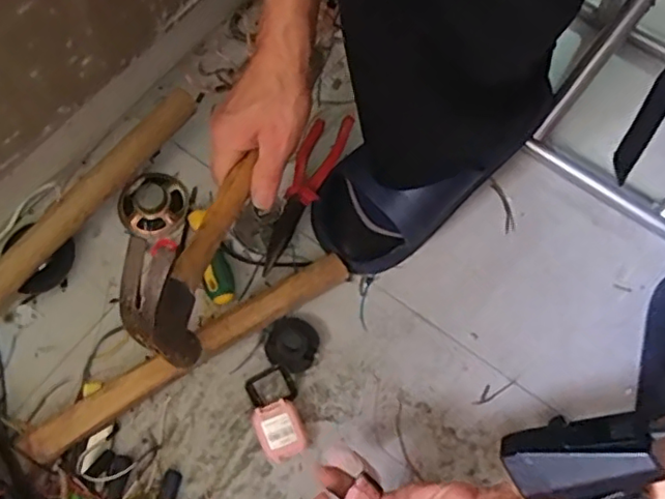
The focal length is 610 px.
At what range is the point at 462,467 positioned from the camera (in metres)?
0.555

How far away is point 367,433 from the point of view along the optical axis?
0.555 meters

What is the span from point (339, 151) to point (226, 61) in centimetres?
18.3

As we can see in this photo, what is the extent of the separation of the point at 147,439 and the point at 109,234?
21.0cm

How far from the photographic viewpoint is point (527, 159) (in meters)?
0.678

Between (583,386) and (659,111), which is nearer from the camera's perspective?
(659,111)

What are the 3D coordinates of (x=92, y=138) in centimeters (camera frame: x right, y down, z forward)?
(-25.7, -12.0, 61.9)

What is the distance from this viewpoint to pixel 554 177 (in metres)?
0.677

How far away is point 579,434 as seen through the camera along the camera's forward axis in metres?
0.328

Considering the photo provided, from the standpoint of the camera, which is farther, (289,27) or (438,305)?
(438,305)

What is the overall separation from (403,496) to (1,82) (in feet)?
1.358

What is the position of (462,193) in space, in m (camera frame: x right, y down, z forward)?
(0.118, -0.054, 0.604)

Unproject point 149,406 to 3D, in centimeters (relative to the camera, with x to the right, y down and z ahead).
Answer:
(-16.7, 14.3, 53.5)

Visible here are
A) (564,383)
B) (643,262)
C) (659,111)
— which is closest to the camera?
(659,111)

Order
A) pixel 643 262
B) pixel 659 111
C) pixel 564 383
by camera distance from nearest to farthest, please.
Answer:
1. pixel 659 111
2. pixel 564 383
3. pixel 643 262

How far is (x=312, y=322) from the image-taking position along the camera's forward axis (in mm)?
589

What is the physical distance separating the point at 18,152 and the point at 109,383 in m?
0.221

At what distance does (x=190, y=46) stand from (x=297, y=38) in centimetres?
26.9

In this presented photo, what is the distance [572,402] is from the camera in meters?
0.587

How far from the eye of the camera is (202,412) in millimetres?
543

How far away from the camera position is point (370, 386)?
22.49 inches

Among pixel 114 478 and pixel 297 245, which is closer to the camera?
pixel 114 478

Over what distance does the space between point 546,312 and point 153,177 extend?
16.14 inches
